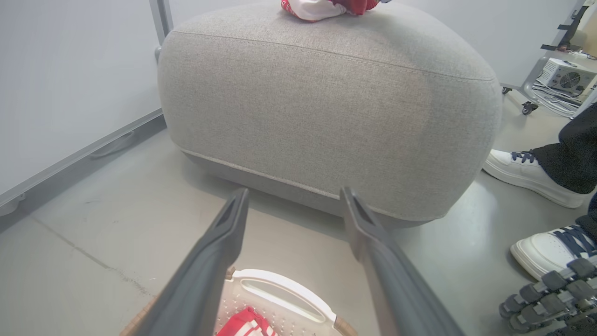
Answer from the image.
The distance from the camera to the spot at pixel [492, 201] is fifty-eight centimetres.
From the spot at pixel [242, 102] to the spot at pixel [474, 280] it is fifty-one centimetres.
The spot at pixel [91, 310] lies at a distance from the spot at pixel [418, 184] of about fifty-one centimetres.
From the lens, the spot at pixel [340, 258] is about forty-three centimetres away.
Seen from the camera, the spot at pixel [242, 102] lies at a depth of thirty-four centimetres.
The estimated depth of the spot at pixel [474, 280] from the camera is forty centimetres.
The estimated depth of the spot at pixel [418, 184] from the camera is thirty-two centimetres.
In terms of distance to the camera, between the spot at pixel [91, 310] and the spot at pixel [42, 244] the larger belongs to the spot at pixel [42, 244].
